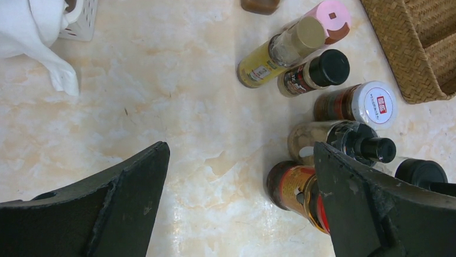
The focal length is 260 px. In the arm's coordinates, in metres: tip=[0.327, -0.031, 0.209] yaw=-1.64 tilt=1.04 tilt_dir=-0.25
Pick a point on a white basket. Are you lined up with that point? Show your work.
White basket: pixel (80, 29)
Where the gripper would land if it went straight down: (195, 150)
Gap right in the picture ≈ -0.130 m
Gap up in the picture ≈ 0.121 m
Picture right, in the arm's axes = (cos(yaw), sin(yaw)) = (cos(-1.64), sin(-1.64)) = (-0.069, -0.998)
Picture up, in the arm's axes = (-sin(yaw), cos(yaw)) = (0.998, -0.069)
Move = gap right * picture right + gap up * picture up = -0.130 * (-0.069, -0.998) + 0.121 * (0.998, -0.069) = (0.130, 0.121) m
Target = tip + move = (0.327, -0.031) + (0.130, 0.121) = (0.457, 0.090) m
Distance to move = sqrt(0.130^2 + 0.121^2) = 0.178 m
Lined up (within 0.02 m)? 0.178 >= 0.02, so no
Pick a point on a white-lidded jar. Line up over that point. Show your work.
White-lidded jar: pixel (363, 103)
Where the gripper would land if it went straight down: (195, 150)
Gap right in the picture ≈ 0.182 m
Gap up in the picture ≈ 0.056 m
Picture right, in the arm's axes = (cos(yaw), sin(yaw)) = (cos(-1.64), sin(-1.64)) = (-0.069, -0.998)
Picture up, in the arm's axes = (-sin(yaw), cos(yaw)) = (0.998, -0.069)
Move = gap right * picture right + gap up * picture up = 0.182 * (-0.069, -0.998) + 0.056 * (0.998, -0.069) = (0.043, -0.185) m
Target = tip + move = (0.327, -0.031) + (0.043, -0.185) = (0.370, -0.216) m
Distance to move = sqrt(0.043^2 + (-0.185)^2) = 0.190 m
Lined up to begin with (within 0.02 m)? 0.190 >= 0.02, so no
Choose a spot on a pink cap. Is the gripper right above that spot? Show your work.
Pink cap: pixel (330, 12)
Where the gripper would land if it went straight down: (195, 150)
Gap right in the picture ≈ 0.129 m
Gap up in the picture ≈ 0.151 m
Picture right, in the arm's axes = (cos(yaw), sin(yaw)) = (cos(-1.64), sin(-1.64)) = (-0.069, -0.998)
Picture up, in the arm's axes = (-sin(yaw), cos(yaw)) = (0.998, -0.069)
Move = gap right * picture right + gap up * picture up = 0.129 * (-0.069, -0.998) + 0.151 * (0.998, -0.069) = (0.142, -0.139) m
Target = tip + move = (0.327, -0.031) + (0.142, -0.139) = (0.469, -0.170) m
Distance to move = sqrt(0.142^2 + (-0.139)^2) = 0.199 m
Lined up (within 0.02 m)? 0.199 >= 0.02, so no
